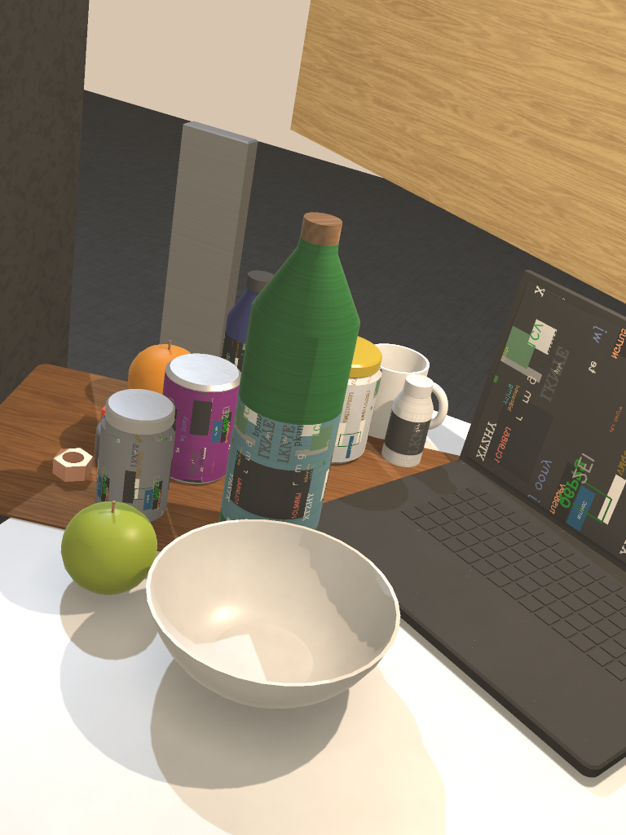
Query: depth of the laptop at (524, 529)
Result: ~99.3 centimeters
Query: Let me know the depth of the jar at (136, 451).
Result: ~86.5 centimeters
Query: What depth does the camera see the bottle at (409, 422) at?
Result: ~105.9 centimeters
Query: Taking depth into account, what's the distance between the laptop at (524, 529) and the bottle at (409, 422)?
Result: ~16.4 centimeters
Query: How far away from the viewer does the can at (201, 415) sit?
Result: ~94.4 centimeters
Query: Point (168, 694) vs point (227, 290), which is nearer the lens?
Result: Point (168, 694)
Query: From the camera's point of view, which is nearer: point (579, 656) or point (45, 237)?
Result: Point (579, 656)
Query: Find the distance between point (231, 624) and the camera.
Result: ~81.4 centimeters
